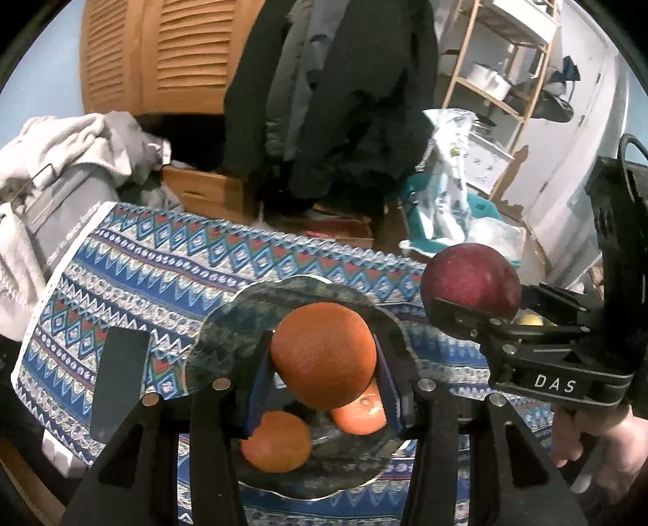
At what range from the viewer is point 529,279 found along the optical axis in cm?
110.7

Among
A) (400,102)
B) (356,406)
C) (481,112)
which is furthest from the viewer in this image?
(481,112)

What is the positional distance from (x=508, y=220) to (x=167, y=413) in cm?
208.1

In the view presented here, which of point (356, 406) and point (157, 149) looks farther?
point (157, 149)

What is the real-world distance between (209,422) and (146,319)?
29.1 centimetres

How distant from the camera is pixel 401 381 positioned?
7.6cm

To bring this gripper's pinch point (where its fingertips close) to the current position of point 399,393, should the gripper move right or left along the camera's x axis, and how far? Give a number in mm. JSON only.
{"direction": "right", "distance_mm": 25}

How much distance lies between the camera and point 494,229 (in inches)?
20.81

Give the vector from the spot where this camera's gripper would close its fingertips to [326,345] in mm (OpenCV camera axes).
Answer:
(2, -8, -42)

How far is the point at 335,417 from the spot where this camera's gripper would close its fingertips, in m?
0.136

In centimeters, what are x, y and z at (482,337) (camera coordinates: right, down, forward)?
(8.4, 3.4, 10.8)

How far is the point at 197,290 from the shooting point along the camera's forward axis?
0.309m

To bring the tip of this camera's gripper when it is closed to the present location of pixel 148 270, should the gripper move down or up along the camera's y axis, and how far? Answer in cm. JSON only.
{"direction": "up", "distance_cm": 3.8}

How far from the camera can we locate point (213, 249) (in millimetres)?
338

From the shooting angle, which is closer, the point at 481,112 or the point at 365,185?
the point at 365,185

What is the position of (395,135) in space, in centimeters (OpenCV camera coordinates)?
(16.9, -31.5, 49.0)

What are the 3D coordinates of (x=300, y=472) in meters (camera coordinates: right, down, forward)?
(-0.023, 0.210, 0.198)

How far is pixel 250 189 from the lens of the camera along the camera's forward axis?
0.736m

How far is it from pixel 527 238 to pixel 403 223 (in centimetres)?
159.1

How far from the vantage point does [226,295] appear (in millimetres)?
318

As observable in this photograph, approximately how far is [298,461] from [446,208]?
1.914 ft

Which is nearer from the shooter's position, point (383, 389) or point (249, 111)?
point (383, 389)

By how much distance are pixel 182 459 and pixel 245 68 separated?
65.7cm

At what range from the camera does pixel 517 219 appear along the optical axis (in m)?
1.504

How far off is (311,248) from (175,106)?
602 mm

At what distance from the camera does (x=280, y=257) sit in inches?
13.90

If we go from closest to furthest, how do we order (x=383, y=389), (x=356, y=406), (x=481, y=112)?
(x=383, y=389)
(x=356, y=406)
(x=481, y=112)
